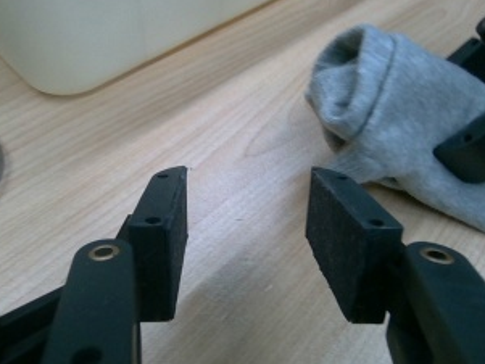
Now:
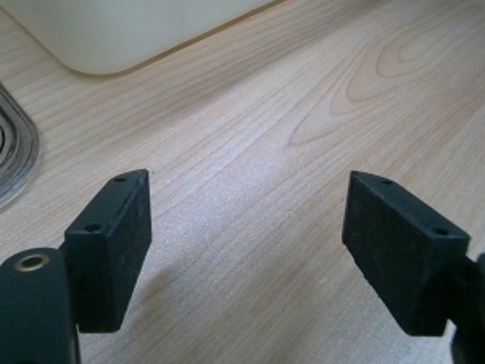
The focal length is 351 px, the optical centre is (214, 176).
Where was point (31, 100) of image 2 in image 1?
[0, 122]
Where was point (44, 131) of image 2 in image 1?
[10, 151]
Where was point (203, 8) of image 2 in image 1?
[165, 27]
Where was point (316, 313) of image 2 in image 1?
[259, 319]
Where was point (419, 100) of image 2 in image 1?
hidden
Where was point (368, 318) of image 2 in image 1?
[309, 322]
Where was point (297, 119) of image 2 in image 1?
[254, 131]
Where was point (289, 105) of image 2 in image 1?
[248, 117]
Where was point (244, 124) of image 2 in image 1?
[202, 138]
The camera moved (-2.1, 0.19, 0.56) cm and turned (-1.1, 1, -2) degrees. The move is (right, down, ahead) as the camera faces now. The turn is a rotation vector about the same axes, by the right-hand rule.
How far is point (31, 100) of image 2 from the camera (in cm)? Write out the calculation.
In image 1: (0, 122)
Lens distortion: small
With the camera's turn undone = (0, 122) rotated by (1.1, -1, 2) degrees = (-7, 107)
Disparity in x = -7 - 31 = -38 px
Pixels from centre = -7 - 214 = -221 px
Depth = (focal length * move right - pixels from centre * move ahead) / disparity = (351 * (-2.1) - (-221) * 0.56) / (-38) = (-737.1 - (-123.76)) / (-38) = -613.34 / (-38) = 16.1 cm
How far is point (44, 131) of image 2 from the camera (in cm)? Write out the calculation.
In image 1: (10, 151)
Lens distortion: small
With the camera's turn undone = (10, 151) rotated by (1.1, -1, 2) degrees = (2, 137)
Disparity in x = 2 - 44 = -42 px
Pixels from centre = 2 - 214 = -212 px
Depth = (focal length * move right - pixels from centre * move ahead) / disparity = (351 * (-2.1) - (-212) * 0.56) / (-42) = (-737.1 - (-118.72)) / (-42) = -618.38 / (-42) = 14.7 cm
